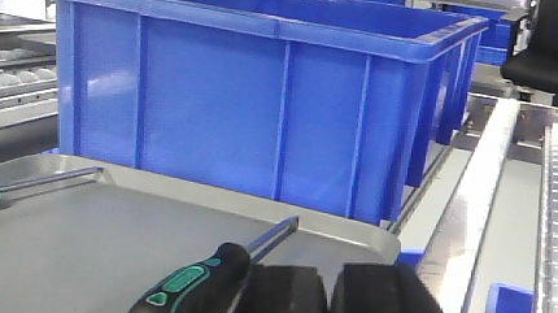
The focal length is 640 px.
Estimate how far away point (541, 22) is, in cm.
290.7
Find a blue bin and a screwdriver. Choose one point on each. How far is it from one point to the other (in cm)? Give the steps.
Blue bin: at (321, 77), depth ≈ 49.9 cm
Screwdriver: at (177, 304), depth ≈ 33.8 cm
Offset across the image ≈ 15.5 cm
Depth offset = 49.9 - 33.8 = 16.1 cm
Straight-line distance = √(offset across the image² + depth offset²) = √(15.5² + 16.1²) = 22.3 cm
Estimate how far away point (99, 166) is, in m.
0.576
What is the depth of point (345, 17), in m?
0.945
